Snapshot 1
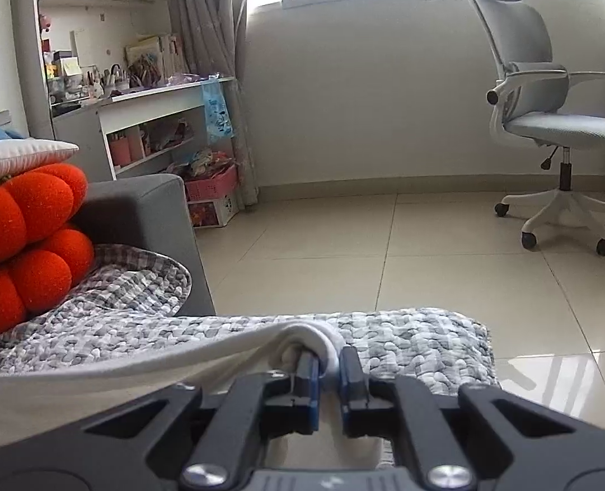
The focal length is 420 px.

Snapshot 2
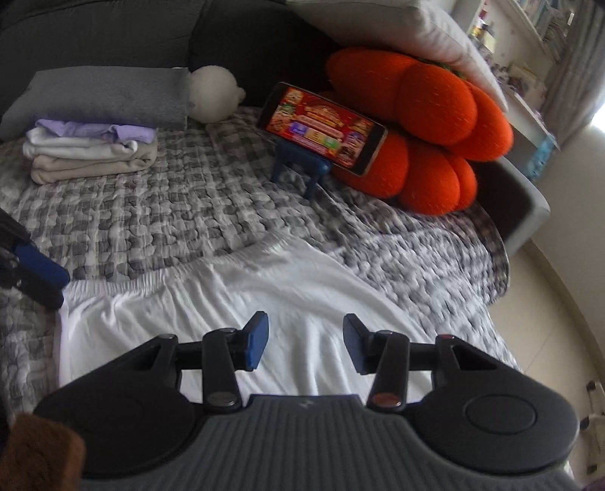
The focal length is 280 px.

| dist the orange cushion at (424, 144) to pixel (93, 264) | 0.47 m. |
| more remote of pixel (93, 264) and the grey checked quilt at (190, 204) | The grey checked quilt at (190, 204). |
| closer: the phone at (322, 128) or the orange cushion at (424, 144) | The phone. |
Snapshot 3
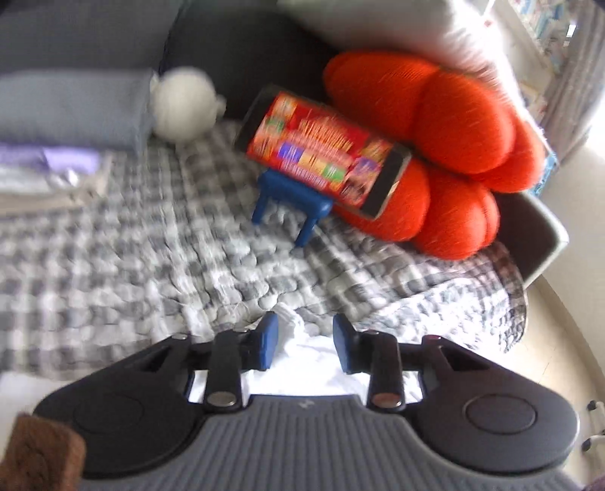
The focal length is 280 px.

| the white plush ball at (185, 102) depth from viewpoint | 0.33 m. |
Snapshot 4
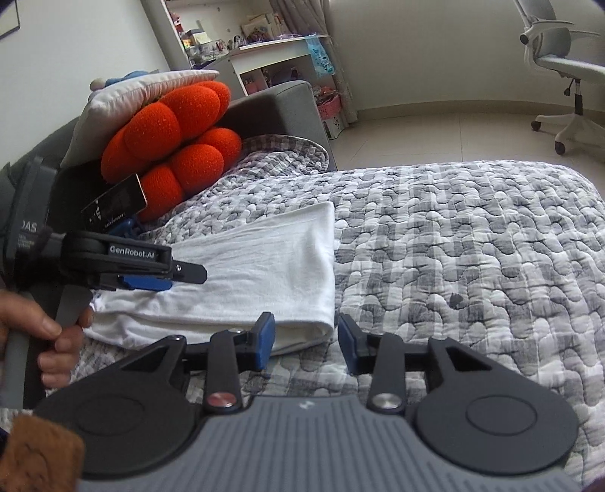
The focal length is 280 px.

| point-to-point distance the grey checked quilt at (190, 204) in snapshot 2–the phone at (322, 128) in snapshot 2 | 0.19 m. |
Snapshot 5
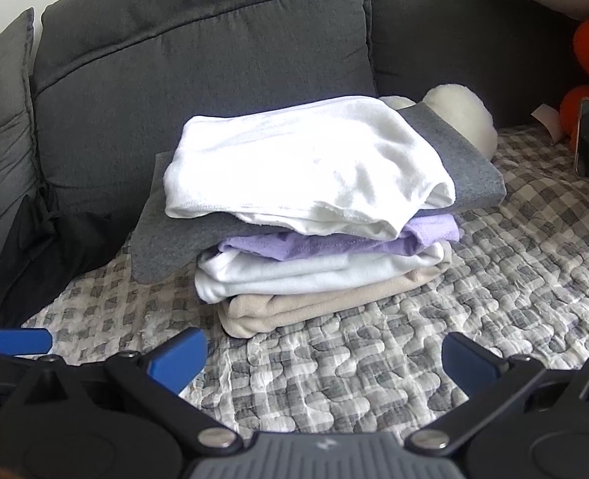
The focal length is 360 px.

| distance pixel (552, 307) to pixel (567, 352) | 0.04 m. |
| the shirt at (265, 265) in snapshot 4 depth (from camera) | 0.26 m. |
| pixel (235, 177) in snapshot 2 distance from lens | 0.36 m. |
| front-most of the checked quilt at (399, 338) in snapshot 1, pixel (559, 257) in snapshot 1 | The checked quilt at (399, 338) in snapshot 1. |
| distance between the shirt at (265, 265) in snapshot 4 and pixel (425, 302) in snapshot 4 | 0.15 m. |
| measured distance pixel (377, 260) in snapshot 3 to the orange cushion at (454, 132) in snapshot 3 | 0.16 m. |
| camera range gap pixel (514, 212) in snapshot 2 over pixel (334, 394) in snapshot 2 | 0.25 m. |
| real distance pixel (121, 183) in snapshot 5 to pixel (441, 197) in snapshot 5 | 0.44 m. |
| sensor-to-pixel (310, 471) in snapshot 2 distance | 0.04 m. |
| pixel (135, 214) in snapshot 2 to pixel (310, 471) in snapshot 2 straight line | 0.31 m. |
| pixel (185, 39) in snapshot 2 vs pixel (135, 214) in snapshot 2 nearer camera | Pixel (135, 214) in snapshot 2. |
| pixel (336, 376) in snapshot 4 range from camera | 0.16 m. |
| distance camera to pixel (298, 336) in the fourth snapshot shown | 0.19 m. |
